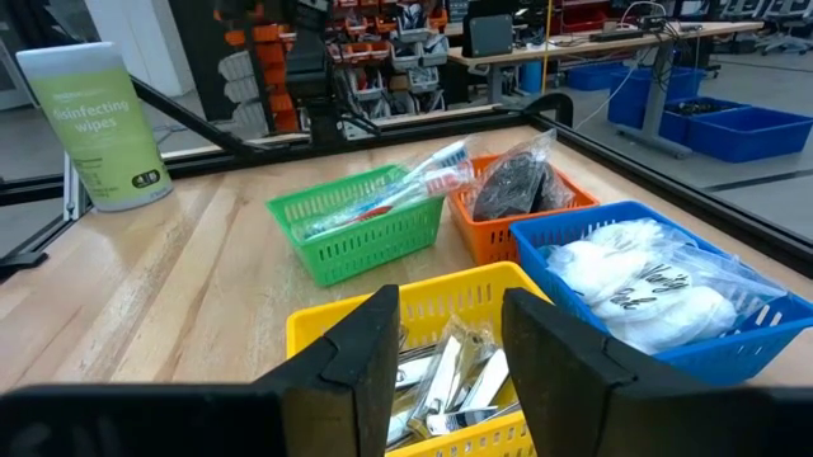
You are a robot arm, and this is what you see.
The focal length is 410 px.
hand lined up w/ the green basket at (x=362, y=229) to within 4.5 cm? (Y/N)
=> N
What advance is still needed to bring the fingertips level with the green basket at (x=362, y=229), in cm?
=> 25.3 cm
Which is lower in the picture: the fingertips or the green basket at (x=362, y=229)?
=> the fingertips
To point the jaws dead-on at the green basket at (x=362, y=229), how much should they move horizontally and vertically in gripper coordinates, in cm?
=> left by 5.1 cm, then down by 7.3 cm
